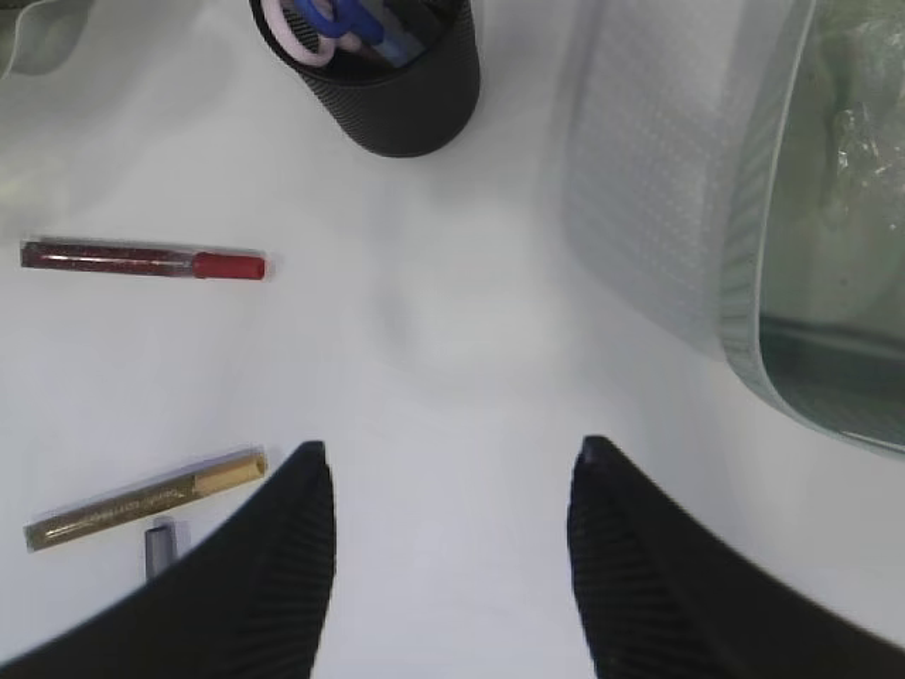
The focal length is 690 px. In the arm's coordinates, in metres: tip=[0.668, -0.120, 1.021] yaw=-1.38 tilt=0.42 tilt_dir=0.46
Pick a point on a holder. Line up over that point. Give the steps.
Holder: at (375, 85)
Where the gripper would land: (495, 354)
Offset right in the image ≈ -0.041 m
Offset up in the image ≈ 0.107 m
Image right, in the arm's axes = (cos(yaw), sin(yaw)) = (cos(-1.38), sin(-1.38)) = (0.190, -0.982)
Image up, in the arm's axes = (-sin(yaw), cos(yaw)) = (0.982, 0.190)
Move = offset right × image right + offset up × image up = -0.041 × (0.190, -0.982) + 0.107 × (0.982, 0.190) = (0.097, 0.061) m
Target = tip + move = (0.668, -0.120) + (0.097, 0.061) = (0.765, -0.059) m
Distance to move = √(0.097² + 0.061²) = 0.115 m
Lined up to begin with (within 0.02 m)? 0.115 ≥ 0.02, so no
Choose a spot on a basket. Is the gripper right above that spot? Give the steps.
Basket: at (827, 227)
Where the gripper would land: (495, 354)
Offset right in the image ≈ 0.154 m
Offset up in the image ≈ 0.060 m
Image right, in the arm's axes = (cos(yaw), sin(yaw)) = (cos(-1.38), sin(-1.38)) = (0.190, -0.982)
Image up, in the arm's axes = (-sin(yaw), cos(yaw)) = (0.982, 0.190)
Move = offset right × image right + offset up × image up = 0.154 × (0.190, -0.982) + 0.060 × (0.982, 0.190) = (0.088, -0.140) m
Target = tip + move = (0.668, -0.120) + (0.088, -0.140) = (0.756, -0.260) m
Distance to move = √(0.088² + (-0.140)²) = 0.165 m
Lined up (within 0.02 m)? 0.165 ≥ 0.02, so no
